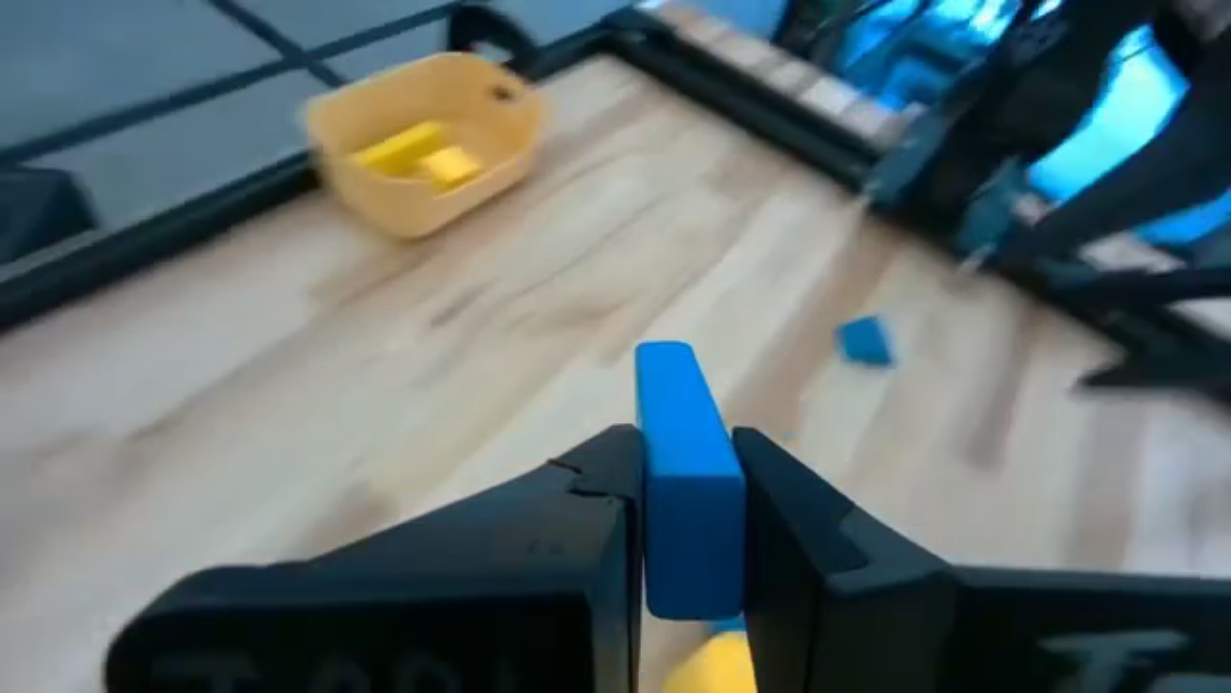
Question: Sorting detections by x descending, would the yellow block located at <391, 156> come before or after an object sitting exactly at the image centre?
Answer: After

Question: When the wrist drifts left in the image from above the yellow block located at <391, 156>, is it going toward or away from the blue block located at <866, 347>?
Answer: Away from

